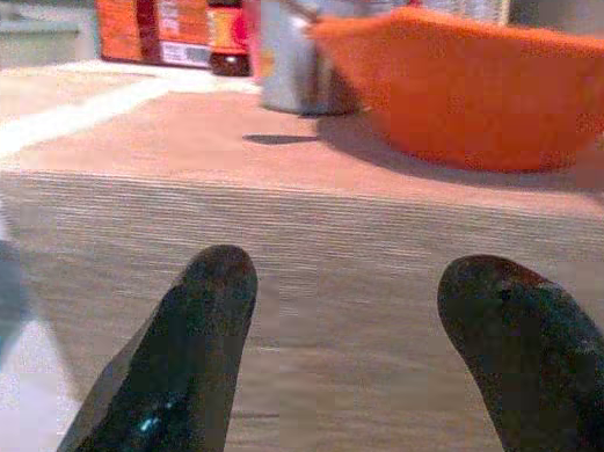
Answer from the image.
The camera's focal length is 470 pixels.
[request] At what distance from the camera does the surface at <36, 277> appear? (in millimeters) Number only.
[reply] 212
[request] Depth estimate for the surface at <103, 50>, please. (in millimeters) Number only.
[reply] 611
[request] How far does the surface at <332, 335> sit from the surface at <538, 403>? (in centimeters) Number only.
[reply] 14
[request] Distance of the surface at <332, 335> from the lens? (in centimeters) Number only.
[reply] 20
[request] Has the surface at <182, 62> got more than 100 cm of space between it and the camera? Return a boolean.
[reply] False
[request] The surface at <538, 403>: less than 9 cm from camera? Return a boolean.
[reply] True
